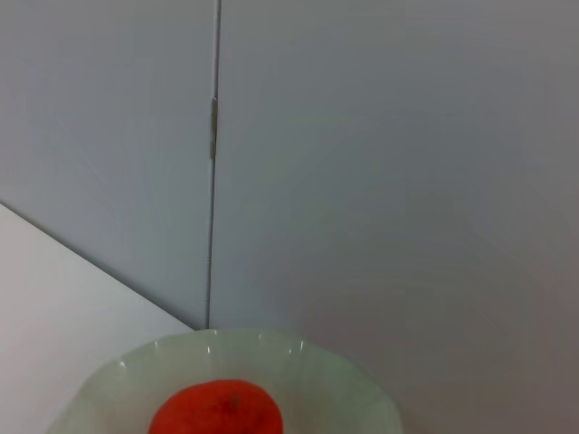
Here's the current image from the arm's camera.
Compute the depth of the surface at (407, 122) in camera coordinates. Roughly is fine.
The camera is 306 millimetres from the surface at (407, 122).
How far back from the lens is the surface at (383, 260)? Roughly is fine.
Its depth is about 344 millimetres.
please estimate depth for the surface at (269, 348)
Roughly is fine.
Roughly 396 millimetres from the viewpoint.
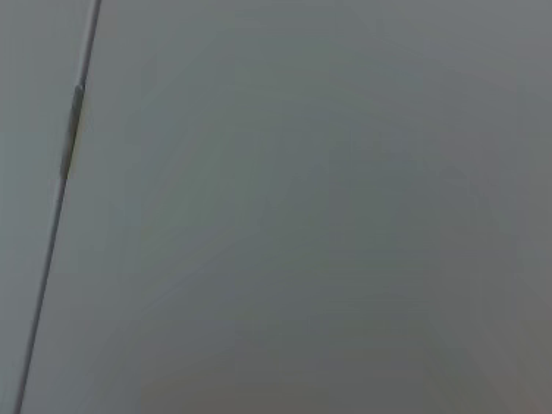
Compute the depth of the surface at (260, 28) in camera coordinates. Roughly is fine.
The camera is 362 millimetres from the surface at (260, 28).
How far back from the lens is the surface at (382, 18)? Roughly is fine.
Its depth is about 334 millimetres.
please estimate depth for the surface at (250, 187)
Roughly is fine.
Roughly 378 millimetres from the viewpoint.
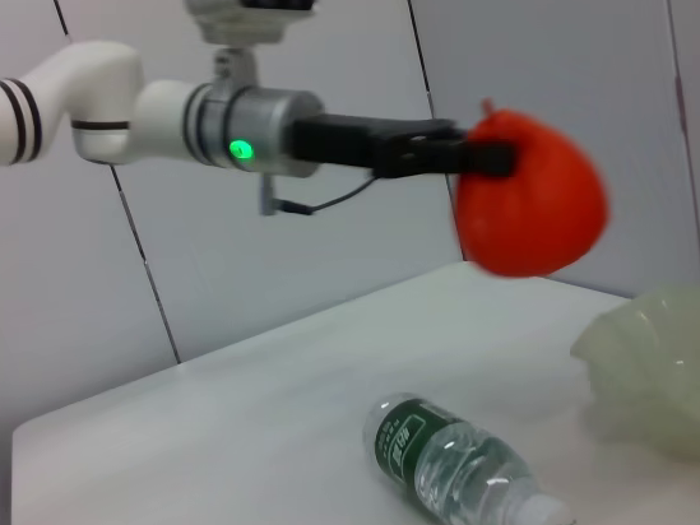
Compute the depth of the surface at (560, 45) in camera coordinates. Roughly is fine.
The camera is 754 millimetres from the surface at (560, 45).
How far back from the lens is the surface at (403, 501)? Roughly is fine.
Its depth is about 525 millimetres.
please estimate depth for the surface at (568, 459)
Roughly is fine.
Roughly 526 millimetres from the viewpoint.
